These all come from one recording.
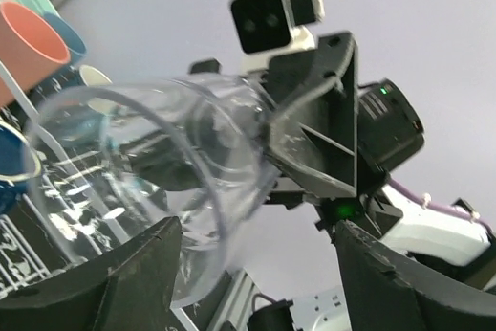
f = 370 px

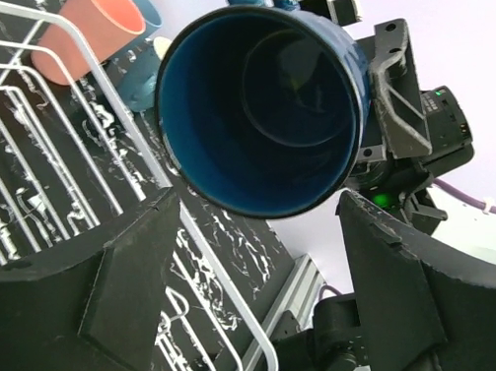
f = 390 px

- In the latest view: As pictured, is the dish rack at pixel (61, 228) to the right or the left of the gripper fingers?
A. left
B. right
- A
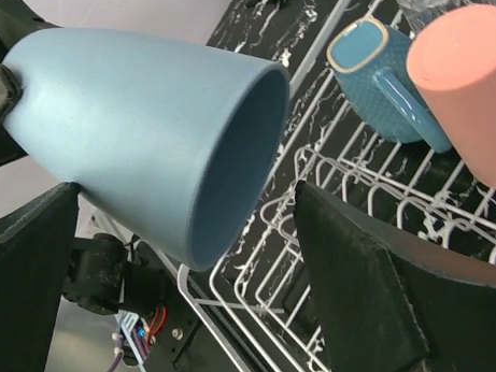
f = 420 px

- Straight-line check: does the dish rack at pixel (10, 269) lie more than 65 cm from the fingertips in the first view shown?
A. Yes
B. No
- B
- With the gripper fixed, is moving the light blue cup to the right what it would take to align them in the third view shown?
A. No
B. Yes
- A
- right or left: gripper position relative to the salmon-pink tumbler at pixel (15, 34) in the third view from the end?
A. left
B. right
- B
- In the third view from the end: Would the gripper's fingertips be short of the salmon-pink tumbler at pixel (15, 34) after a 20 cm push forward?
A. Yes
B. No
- A
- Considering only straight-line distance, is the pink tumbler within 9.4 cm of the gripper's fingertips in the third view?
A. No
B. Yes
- A
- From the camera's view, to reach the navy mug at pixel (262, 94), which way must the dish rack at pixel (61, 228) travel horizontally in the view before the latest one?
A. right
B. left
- A
